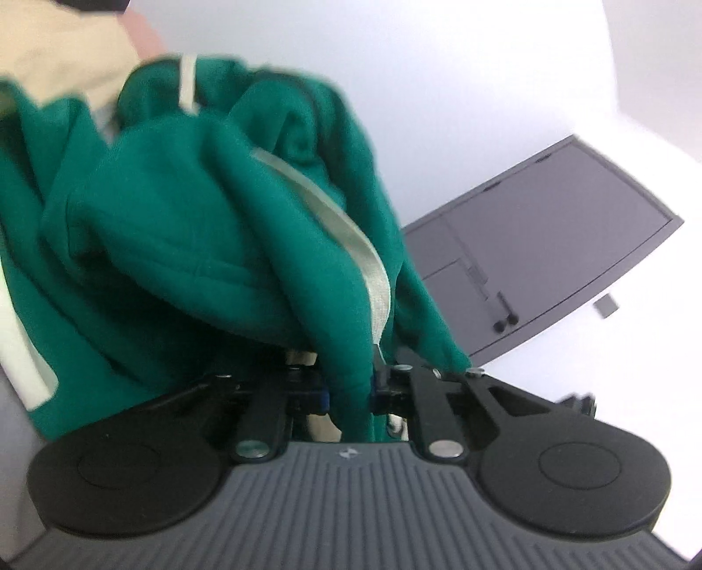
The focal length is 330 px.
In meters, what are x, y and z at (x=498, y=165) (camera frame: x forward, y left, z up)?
(1.737, -0.858, 0.686)

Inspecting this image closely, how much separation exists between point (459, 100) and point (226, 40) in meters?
1.11

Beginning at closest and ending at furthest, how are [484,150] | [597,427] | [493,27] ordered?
[597,427], [493,27], [484,150]

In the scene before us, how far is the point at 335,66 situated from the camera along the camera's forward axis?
1.17m

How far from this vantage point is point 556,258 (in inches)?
53.59

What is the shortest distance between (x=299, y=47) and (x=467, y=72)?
811mm

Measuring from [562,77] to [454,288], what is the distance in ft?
4.75

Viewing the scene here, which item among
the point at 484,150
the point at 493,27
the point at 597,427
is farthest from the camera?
the point at 484,150

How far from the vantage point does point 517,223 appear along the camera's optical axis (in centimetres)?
156.4

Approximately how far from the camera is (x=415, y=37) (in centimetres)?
113.5

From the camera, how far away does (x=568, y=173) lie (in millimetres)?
1564

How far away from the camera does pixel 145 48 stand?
0.25 meters

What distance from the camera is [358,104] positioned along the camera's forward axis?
131.9cm

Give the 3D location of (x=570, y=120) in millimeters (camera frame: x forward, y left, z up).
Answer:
(1595, -1396, 1030)

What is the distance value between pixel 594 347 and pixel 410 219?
1214 millimetres

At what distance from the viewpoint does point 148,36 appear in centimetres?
25.5

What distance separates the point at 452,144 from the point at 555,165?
70.9 centimetres

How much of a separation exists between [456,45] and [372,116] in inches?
21.71

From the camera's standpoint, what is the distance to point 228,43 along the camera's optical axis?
3.196ft

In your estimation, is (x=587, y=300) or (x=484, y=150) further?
(x=484, y=150)

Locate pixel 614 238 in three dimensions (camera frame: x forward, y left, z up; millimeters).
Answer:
(1261, -1309, 210)

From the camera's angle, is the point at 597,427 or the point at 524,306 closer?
the point at 597,427

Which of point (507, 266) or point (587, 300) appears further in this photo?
point (507, 266)
